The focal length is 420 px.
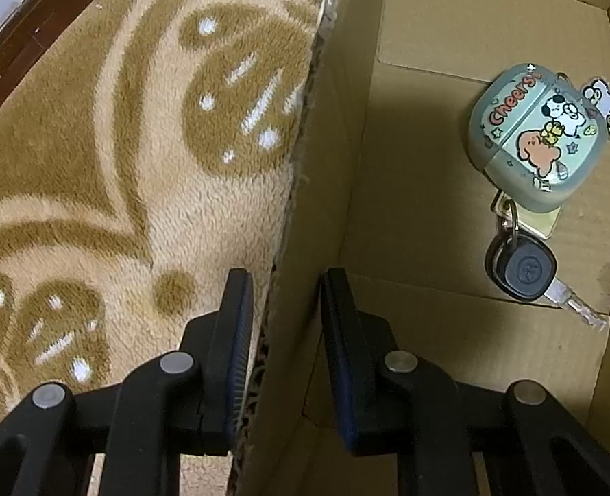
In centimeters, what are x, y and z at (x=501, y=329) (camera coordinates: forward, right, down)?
(16.8, 8.4, 3.8)

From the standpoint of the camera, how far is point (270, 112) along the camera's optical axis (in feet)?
0.665

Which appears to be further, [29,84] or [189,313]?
[29,84]

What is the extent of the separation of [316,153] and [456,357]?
0.403ft

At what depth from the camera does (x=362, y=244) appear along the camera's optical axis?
7.06 inches

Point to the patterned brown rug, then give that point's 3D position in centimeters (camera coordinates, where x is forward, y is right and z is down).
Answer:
(53, 171), at (22.1, -15.2, -4.1)

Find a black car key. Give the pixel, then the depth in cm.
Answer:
(523, 271), 16.5 cm

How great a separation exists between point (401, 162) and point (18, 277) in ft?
0.749

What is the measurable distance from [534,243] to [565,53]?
0.329ft

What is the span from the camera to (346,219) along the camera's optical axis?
177 mm

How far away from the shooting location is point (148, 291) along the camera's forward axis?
0.658 feet

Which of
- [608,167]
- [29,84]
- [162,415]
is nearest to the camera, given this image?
[162,415]

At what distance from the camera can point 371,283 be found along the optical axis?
178 mm

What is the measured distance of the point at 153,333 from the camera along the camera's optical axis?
0.197m

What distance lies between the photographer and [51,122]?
0.226m

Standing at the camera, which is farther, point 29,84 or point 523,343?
point 29,84

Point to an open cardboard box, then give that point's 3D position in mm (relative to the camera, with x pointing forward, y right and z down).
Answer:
(321, 110), at (85, 3, -29)

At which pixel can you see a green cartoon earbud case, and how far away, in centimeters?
(537, 144), 14.4 centimeters

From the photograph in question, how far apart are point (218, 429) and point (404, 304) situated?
0.119 metres

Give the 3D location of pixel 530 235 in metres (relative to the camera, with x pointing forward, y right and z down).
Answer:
(0.165, 0.098, -0.002)

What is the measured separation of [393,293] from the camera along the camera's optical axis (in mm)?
176
